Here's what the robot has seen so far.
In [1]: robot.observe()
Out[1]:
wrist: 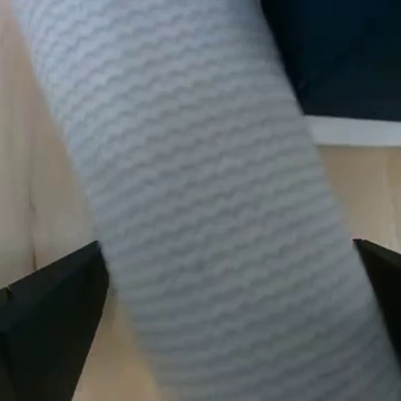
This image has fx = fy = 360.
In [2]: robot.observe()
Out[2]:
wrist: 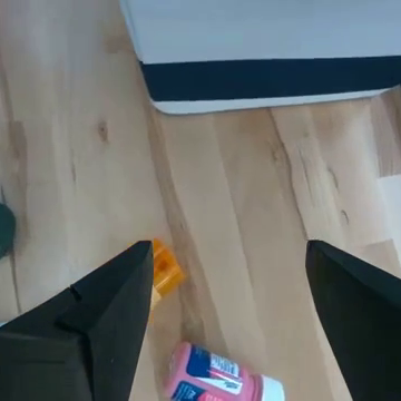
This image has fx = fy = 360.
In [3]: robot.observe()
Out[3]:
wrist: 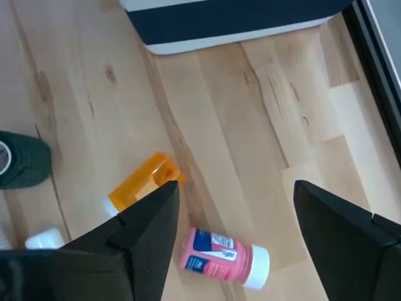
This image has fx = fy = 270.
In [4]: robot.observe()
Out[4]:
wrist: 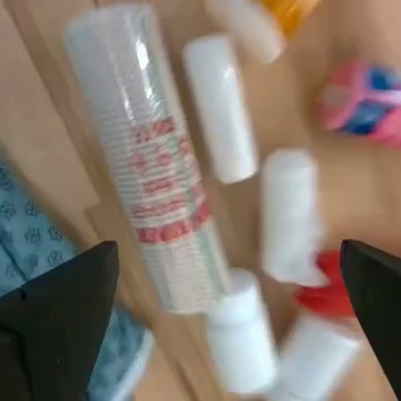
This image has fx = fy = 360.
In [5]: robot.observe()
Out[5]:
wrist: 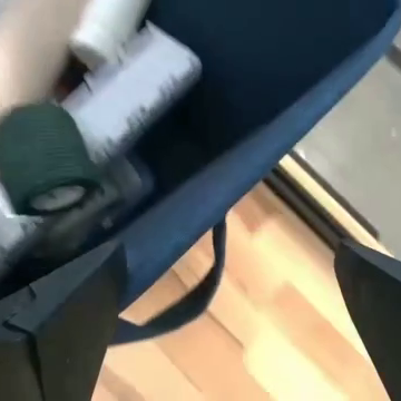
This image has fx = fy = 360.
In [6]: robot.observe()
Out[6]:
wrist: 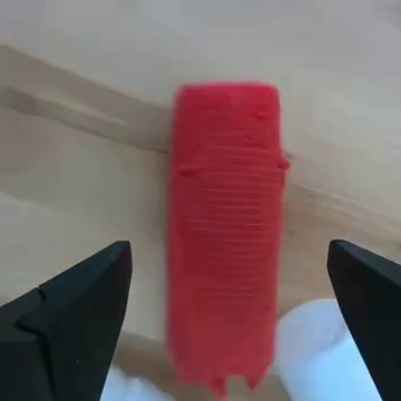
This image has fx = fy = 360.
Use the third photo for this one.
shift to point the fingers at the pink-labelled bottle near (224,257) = 0 in to the left and 5 in down.
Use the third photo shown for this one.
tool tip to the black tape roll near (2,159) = 9 in.
